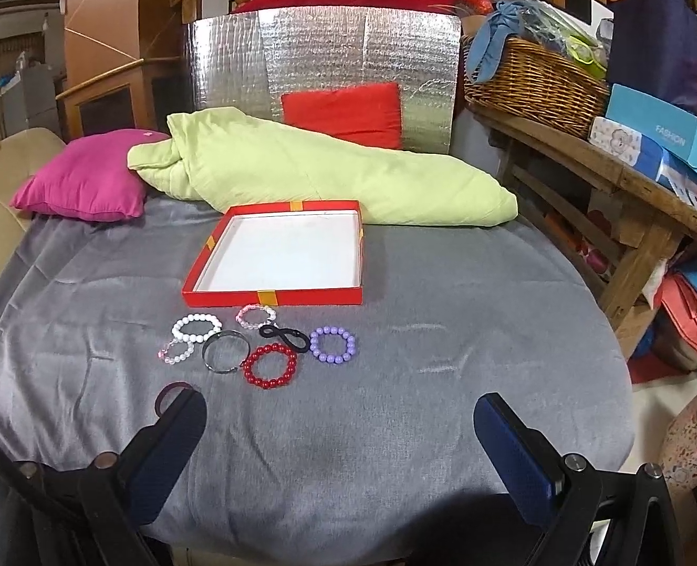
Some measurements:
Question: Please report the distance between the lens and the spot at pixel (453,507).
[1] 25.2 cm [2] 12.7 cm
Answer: [1] 25.2 cm

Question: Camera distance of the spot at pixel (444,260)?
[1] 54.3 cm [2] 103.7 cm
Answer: [1] 54.3 cm

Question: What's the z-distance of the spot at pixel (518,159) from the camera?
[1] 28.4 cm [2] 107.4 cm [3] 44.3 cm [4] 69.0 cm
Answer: [2] 107.4 cm

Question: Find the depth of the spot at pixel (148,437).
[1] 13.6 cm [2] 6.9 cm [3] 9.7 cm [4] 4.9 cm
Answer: [2] 6.9 cm

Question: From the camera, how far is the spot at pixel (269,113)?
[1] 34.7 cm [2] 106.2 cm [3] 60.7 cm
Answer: [2] 106.2 cm

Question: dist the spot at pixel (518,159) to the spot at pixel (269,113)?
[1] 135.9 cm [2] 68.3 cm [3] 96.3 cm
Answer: [3] 96.3 cm

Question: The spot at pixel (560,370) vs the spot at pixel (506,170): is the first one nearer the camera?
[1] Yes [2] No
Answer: [1] Yes

